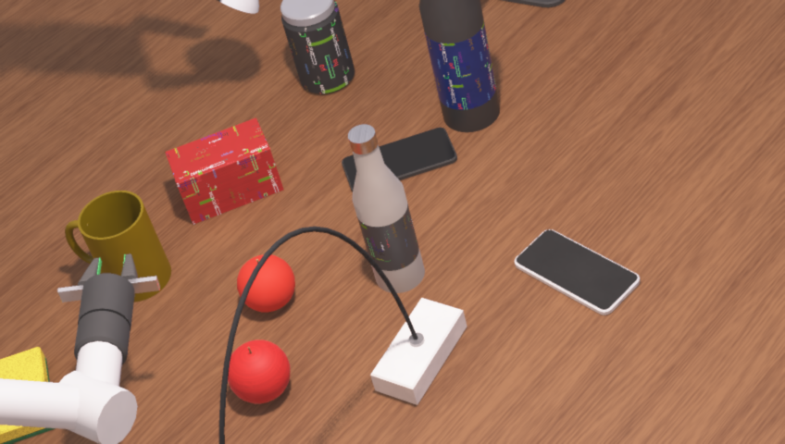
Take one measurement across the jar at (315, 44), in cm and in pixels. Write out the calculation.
Actual size ≈ 7.6 cm
Opposite edges: (290, 51), (345, 36)
Size in the image = sqrt((345 - 290)^2 + (51 - 36)^2) = 57 px
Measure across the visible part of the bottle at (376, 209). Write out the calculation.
Actual size ≈ 5.9 cm
Opposite edges: (356, 215), (406, 202)
Size in the image = sqrt((406 - 356)^2 + (215 - 202)^2) = 52 px
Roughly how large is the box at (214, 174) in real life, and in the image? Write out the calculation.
Actual size ≈ 12.3 cm
Opposite edges: (179, 188), (271, 153)
Size in the image = sqrt((271 - 179)^2 + (188 - 153)^2) = 98 px
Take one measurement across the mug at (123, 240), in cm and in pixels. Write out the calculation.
Actual size ≈ 13.6 cm
Opposite edges: (86, 205), (167, 282)
Size in the image = sqrt((167 - 86)^2 + (282 - 205)^2) = 112 px
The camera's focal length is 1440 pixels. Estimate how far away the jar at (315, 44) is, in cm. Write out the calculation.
Depth = focal length * actual size / size in the image = 1440 * 7.6 / 57 = 192.0 cm
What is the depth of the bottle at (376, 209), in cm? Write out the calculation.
Depth = focal length * actual size / size in the image = 1440 * 5.9 / 52 = 163.4 cm
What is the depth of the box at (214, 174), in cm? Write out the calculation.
Depth = focal length * actual size / size in the image = 1440 * 12.3 / 98 = 180.7 cm
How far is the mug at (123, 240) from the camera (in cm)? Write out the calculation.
Depth = focal length * actual size / size in the image = 1440 * 13.6 / 112 = 174.9 cm
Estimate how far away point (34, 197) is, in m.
1.958
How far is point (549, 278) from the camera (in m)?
1.671
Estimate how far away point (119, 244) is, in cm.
171.2
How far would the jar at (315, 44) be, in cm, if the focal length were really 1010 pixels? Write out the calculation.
Depth = focal length * actual size / size in the image = 1010 * 7.6 / 57 = 134.7 cm
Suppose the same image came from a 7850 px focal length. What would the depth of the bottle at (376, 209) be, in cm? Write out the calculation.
Depth = focal length * actual size / size in the image = 7850 * 5.9 / 52 = 890.7 cm
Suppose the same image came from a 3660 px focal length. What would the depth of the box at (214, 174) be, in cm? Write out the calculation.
Depth = focal length * actual size / size in the image = 3660 * 12.3 / 98 = 459.4 cm
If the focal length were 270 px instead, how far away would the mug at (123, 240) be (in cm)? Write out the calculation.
Depth = focal length * actual size / size in the image = 270 * 13.6 / 112 = 32.8 cm
